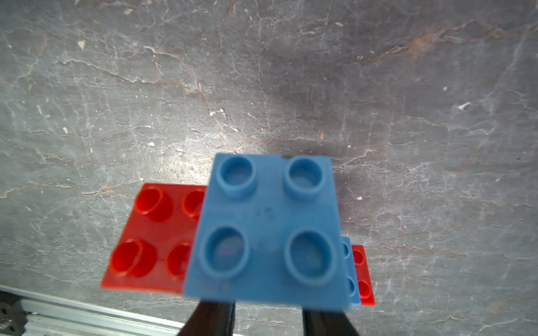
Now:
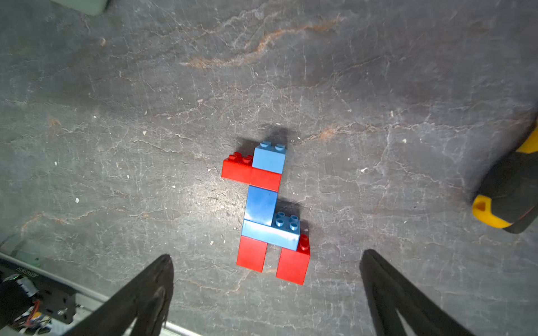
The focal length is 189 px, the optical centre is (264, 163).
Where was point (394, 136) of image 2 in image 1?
[528, 46]
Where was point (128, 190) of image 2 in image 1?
[70, 154]
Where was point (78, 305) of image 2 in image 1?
[29, 312]
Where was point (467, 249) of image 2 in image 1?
out of view
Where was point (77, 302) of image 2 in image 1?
[25, 309]
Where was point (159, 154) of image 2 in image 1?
[118, 87]
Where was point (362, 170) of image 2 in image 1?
[461, 107]
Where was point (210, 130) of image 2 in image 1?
[213, 38]
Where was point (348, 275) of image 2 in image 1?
[404, 250]
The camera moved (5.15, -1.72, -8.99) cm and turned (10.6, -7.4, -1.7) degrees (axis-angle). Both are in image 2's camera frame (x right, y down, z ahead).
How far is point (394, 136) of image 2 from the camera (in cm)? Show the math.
Same point in image 1: (528, 46)
Lens distortion: small, but non-square pixels can throw off triangulation
Estimated depth ≈ 20.0 cm
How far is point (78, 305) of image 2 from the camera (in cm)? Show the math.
Same point in image 1: (29, 312)
Lens distortion: small, but non-square pixels can throw off triangulation
Estimated depth ≈ 34.1 cm
